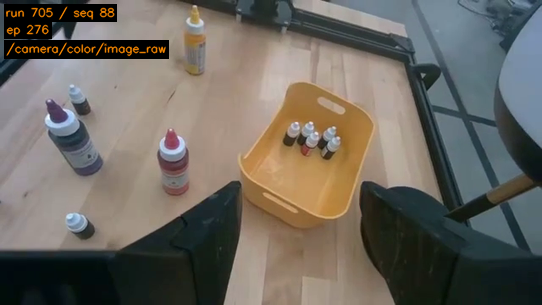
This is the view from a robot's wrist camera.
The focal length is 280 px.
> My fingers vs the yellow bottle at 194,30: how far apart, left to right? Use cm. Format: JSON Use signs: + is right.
{"right_cm": -13.2}
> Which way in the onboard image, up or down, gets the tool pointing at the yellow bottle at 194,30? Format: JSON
{"estimate": "up"}
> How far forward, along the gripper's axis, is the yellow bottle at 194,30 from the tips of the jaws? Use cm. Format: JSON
{"estimate_cm": 37.7}
